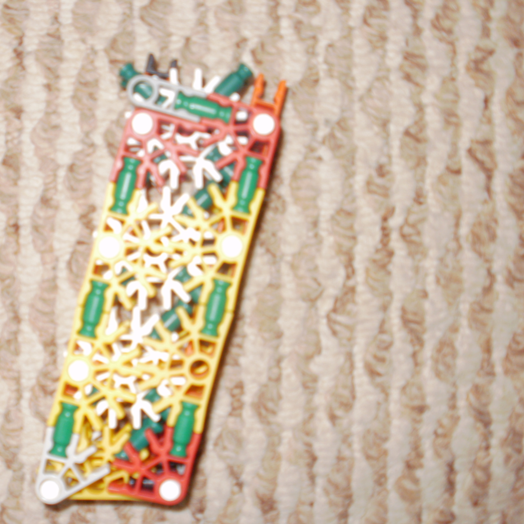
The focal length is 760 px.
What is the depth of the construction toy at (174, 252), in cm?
23.8
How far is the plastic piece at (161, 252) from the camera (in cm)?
23.8
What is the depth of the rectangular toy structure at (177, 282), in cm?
23.8
